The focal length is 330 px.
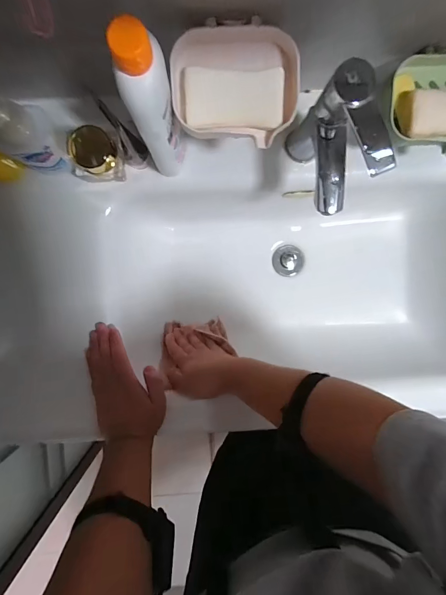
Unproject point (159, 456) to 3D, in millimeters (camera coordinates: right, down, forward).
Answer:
(-233, 587, 1209)

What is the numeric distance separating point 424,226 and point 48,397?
2.571 feet

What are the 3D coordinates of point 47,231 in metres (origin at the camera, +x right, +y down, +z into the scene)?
(-0.310, -0.116, 0.578)

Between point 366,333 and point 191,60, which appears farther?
point 366,333

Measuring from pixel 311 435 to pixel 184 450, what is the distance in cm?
103.3

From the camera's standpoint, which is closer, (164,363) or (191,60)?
(191,60)

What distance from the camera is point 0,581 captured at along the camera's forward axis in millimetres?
548

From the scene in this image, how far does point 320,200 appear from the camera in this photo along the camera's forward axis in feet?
1.301

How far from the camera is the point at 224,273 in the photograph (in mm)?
695

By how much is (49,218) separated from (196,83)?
0.367 m

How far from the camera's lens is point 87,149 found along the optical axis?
0.428 metres

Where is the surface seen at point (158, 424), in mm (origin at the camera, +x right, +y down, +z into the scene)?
(-94, 186, 479)

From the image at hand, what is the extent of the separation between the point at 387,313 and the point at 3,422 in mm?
734

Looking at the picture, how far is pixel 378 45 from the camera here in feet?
1.306

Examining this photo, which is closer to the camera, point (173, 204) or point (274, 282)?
point (173, 204)

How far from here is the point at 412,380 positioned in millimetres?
634

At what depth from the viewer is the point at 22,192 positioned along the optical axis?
52.3 centimetres

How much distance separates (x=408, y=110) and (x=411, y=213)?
0.254m

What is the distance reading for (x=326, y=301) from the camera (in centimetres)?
71.5

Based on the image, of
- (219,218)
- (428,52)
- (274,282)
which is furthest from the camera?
(274,282)

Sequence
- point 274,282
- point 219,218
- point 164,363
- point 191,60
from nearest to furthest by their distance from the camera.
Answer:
point 191,60
point 164,363
point 219,218
point 274,282

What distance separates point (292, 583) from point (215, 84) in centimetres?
47.2

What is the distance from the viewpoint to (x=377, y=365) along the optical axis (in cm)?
67.2
